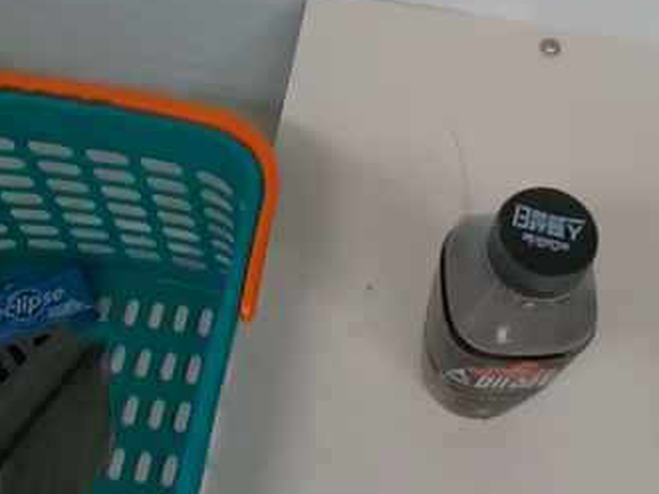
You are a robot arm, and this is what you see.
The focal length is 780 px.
Q: Which direction should the small blue packet seen at (56, 298) be nudged, left or right, to bring it sideways toward the cap seen at (542, 241) in the picture? Answer in JSON.
A: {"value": "right"}
Q: If the robot pushed the small blue packet seen at (56, 298) sideways toward the cap seen at (542, 241), would it push to the left or right, as seen by the camera? Answer in JSON.
A: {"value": "right"}
Q: If a photographer sorted just the small blue packet seen at (56, 298) and the cap seen at (542, 241) into near and far layers, would the small blue packet seen at (56, 298) go in the foreground or the background? Answer in JSON.
A: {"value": "the background"}
